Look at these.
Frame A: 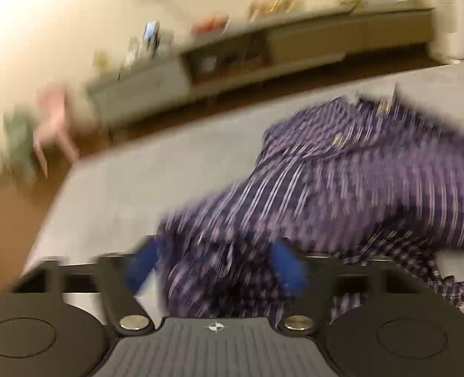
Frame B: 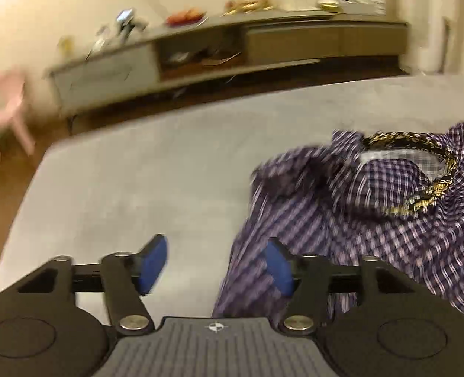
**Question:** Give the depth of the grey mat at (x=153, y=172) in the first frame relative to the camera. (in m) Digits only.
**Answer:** 0.46

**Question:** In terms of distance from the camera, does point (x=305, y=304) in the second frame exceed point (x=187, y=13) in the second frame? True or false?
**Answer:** False

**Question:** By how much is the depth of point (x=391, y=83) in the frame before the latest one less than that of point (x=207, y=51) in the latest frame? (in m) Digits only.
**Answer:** 1.09

